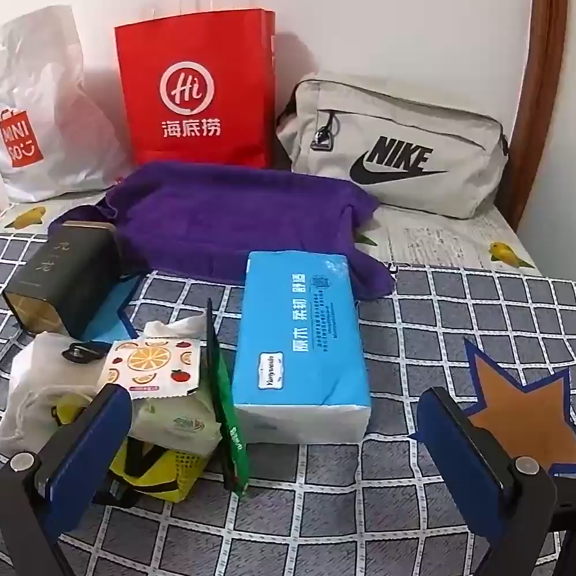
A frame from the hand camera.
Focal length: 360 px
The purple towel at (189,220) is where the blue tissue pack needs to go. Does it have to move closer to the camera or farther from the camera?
Farther.
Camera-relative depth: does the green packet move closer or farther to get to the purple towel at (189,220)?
Farther.
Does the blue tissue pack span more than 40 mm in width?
Yep.
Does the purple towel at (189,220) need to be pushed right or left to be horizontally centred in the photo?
Right.
